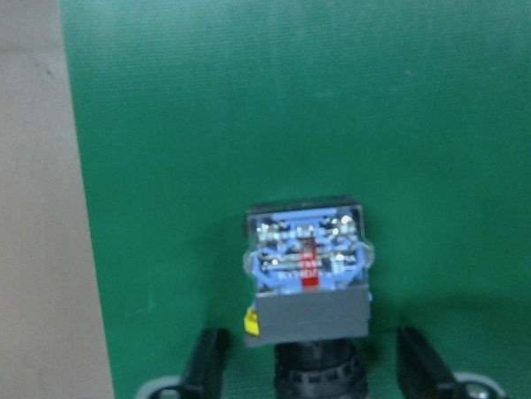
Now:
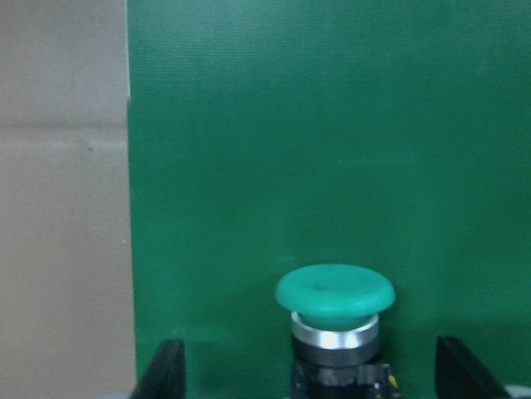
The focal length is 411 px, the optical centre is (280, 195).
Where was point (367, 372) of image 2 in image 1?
moved
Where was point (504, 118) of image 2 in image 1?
out of view
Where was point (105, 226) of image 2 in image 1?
[72, 155]
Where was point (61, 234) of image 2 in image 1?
[29, 166]
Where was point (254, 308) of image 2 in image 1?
[215, 200]
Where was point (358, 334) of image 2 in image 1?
moved
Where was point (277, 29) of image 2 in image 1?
out of view
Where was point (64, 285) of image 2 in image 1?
[37, 220]
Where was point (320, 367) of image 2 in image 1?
moved
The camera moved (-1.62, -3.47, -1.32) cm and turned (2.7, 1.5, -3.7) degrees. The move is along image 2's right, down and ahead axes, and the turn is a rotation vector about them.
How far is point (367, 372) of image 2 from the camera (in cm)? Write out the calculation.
Match in image 1: it moved, so can't triangulate
Depth ≈ 14.0 cm
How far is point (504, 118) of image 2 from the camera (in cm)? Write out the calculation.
Match in image 1: out of view, so can't triangulate
Depth ≈ 14.4 cm
